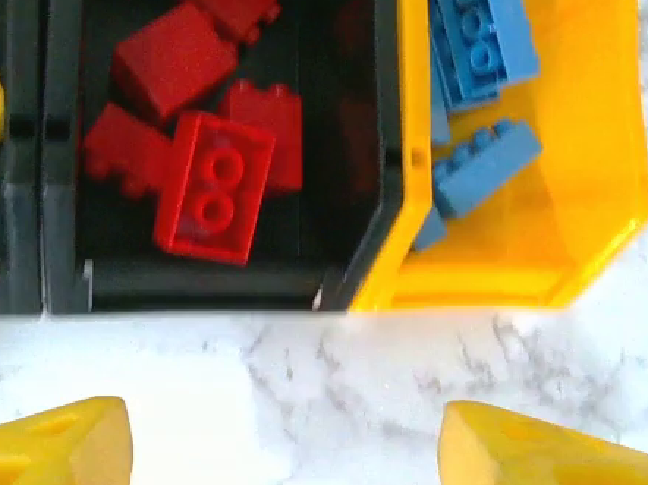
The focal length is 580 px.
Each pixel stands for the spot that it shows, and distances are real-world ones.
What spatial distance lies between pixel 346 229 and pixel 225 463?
0.118m

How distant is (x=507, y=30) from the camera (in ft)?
0.853

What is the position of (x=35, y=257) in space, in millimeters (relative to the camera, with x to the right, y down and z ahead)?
(-92, 5, 176)

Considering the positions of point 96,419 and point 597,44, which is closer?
point 96,419

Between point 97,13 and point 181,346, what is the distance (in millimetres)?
149

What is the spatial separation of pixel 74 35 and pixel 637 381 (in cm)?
34.9

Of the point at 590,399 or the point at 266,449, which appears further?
the point at 590,399

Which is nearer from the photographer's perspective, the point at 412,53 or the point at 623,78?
the point at 412,53

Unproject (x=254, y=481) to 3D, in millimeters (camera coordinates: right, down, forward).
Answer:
(-32, 108, 255)

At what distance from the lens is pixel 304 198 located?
26.7 cm

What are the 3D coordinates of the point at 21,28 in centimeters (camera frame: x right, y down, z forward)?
(-8.8, -6.3, 16.1)

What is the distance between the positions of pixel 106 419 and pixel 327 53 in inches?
7.94

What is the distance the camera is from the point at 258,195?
21.2 cm

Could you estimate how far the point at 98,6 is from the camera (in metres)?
0.243

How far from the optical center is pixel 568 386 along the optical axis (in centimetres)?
33.0

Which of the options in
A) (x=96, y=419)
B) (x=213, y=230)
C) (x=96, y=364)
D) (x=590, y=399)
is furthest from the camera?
(x=590, y=399)

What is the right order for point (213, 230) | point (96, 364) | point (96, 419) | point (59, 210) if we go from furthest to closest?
1. point (96, 364)
2. point (213, 230)
3. point (59, 210)
4. point (96, 419)

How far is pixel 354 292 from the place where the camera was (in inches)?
9.28

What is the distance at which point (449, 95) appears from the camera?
0.937 feet

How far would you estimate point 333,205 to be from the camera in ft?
0.786

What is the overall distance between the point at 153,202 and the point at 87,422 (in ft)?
0.570

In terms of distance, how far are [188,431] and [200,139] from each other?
5.01 inches

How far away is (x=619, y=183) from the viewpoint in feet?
0.860
